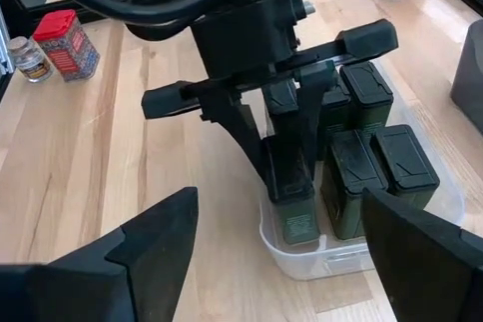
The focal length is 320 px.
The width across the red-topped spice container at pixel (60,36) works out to 63 mm.
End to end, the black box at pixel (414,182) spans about 64 mm.
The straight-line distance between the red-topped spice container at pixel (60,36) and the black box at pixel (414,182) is 458 mm.
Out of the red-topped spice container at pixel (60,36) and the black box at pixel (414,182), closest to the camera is the black box.
